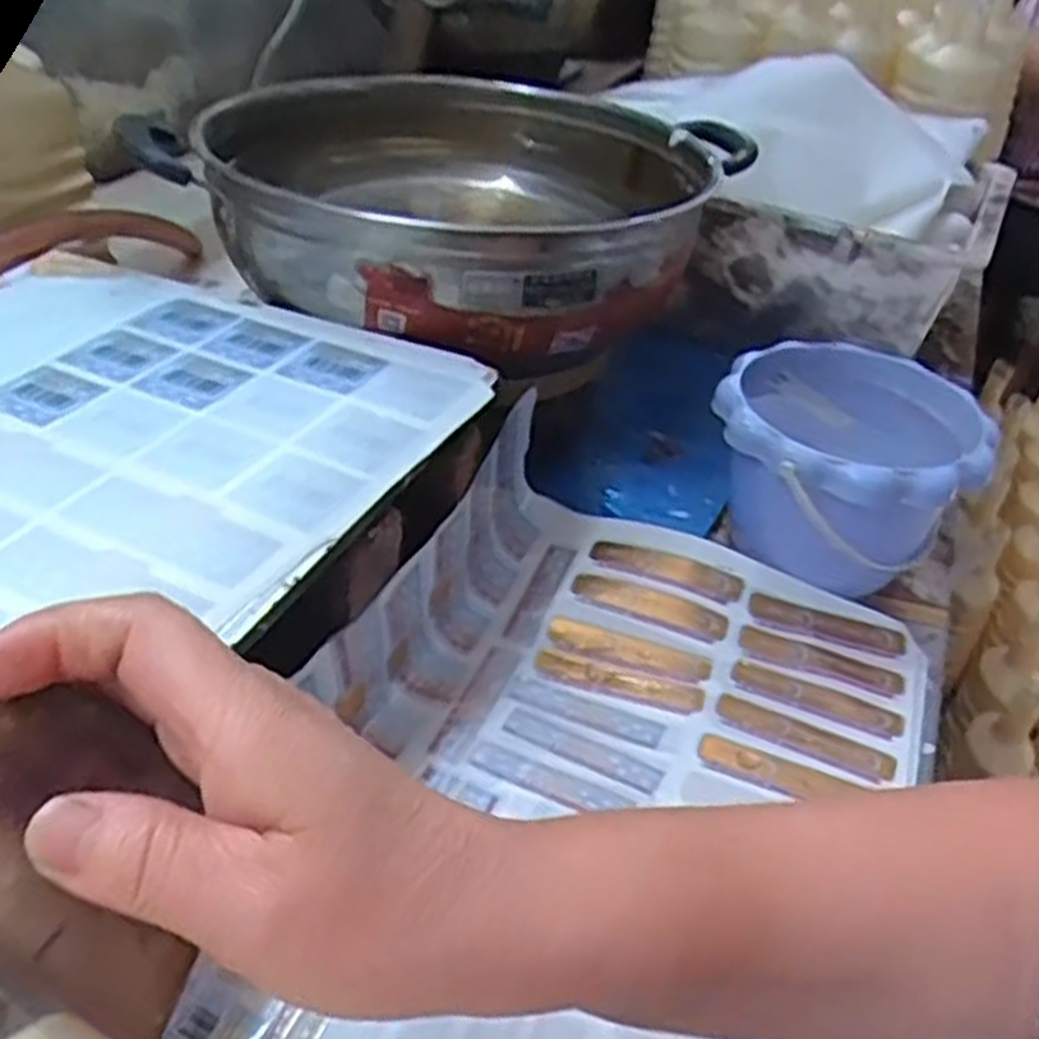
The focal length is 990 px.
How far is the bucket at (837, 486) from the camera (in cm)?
60.9
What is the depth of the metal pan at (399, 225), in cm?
68.0
